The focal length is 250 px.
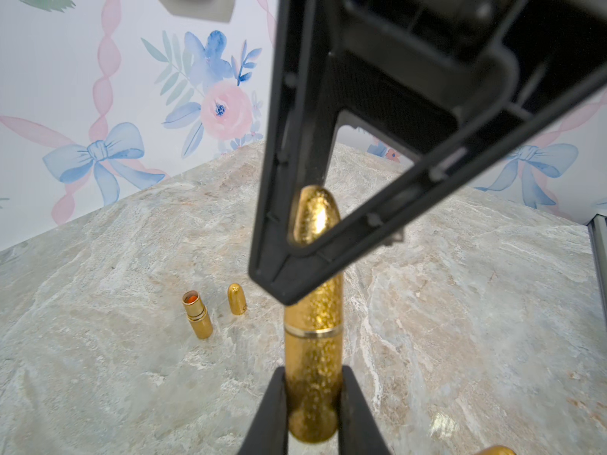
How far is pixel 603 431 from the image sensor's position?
8.78 inches

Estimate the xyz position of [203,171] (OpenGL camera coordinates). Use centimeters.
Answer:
(-21.2, 11.2, -55.7)

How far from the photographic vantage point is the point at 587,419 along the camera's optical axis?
23.0 centimetres

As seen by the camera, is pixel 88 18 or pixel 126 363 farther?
pixel 88 18

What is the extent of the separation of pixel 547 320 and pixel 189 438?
41.7 cm

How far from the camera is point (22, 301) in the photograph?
321mm

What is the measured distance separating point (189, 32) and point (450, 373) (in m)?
0.647

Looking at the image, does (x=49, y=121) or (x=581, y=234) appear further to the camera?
(x=581, y=234)

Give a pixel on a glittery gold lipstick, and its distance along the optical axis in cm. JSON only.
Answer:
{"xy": [313, 354], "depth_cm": 8.0}

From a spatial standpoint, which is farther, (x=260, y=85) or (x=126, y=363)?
(x=260, y=85)

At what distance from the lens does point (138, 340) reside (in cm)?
28.6

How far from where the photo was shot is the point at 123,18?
0.410 meters

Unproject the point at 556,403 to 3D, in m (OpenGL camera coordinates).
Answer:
(0.251, -0.163, -0.240)

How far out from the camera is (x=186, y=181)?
52.8cm

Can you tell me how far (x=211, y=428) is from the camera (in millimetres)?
227

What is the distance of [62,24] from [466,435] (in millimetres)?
660

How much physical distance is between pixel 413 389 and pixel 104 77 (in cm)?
59.0

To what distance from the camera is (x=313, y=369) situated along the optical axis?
0.080 m
